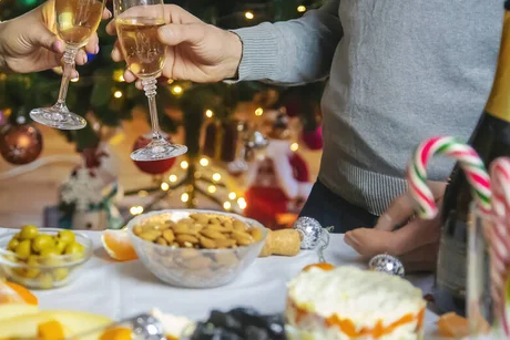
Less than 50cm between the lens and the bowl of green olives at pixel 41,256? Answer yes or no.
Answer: No.
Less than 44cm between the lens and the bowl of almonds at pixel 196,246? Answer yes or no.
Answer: No.
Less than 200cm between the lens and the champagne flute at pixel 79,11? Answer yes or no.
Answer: Yes.
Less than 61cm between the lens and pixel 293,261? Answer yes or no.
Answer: No.
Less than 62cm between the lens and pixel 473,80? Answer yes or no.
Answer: No.
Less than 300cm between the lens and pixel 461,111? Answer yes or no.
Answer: Yes.
